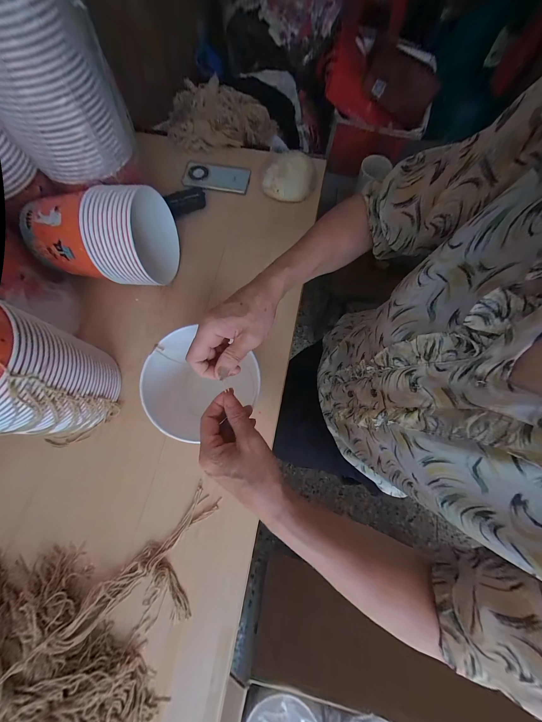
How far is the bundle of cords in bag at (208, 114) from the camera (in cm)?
60.8
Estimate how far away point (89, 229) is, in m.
0.381
